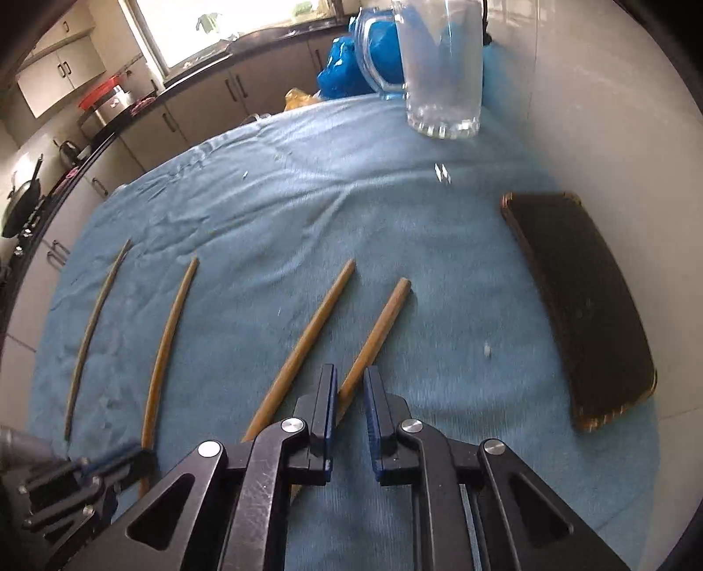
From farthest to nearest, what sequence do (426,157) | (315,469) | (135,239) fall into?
(135,239) > (426,157) > (315,469)

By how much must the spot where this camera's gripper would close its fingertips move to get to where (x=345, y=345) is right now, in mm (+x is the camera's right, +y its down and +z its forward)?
(-2, -15, 8)

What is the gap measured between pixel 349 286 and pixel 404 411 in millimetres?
81

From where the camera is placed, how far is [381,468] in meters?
0.068

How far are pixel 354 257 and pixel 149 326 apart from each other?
164 millimetres

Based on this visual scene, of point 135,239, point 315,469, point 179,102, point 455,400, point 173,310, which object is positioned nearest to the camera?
point 315,469

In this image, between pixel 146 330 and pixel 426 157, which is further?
pixel 426 157

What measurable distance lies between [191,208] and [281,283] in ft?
0.503

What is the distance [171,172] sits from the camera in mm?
287

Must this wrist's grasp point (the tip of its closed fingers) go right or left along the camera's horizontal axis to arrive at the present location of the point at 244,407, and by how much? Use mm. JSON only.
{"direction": "left", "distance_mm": 55}

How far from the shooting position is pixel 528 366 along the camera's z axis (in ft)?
0.371

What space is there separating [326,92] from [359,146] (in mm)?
410

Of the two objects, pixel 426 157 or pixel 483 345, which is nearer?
pixel 483 345

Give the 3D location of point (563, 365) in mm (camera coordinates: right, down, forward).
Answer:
(116, 33, 106)

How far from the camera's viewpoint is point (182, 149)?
41.26 inches

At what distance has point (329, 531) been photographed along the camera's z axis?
0.307ft

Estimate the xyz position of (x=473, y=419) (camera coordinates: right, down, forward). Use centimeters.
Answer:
(6.0, 5.5, 10.8)

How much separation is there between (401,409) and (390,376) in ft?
0.112

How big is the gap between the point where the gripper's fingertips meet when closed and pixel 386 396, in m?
0.033

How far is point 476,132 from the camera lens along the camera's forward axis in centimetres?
20.9

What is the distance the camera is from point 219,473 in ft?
0.190

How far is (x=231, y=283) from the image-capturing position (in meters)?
0.169

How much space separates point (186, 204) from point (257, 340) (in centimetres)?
18.9

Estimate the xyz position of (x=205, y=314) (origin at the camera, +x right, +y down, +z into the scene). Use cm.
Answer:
(-9.3, 0.8, 16.1)

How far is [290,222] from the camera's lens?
0.184m

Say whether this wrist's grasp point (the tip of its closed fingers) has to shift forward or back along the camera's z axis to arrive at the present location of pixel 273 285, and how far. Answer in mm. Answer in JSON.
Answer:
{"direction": "forward", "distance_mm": 32}
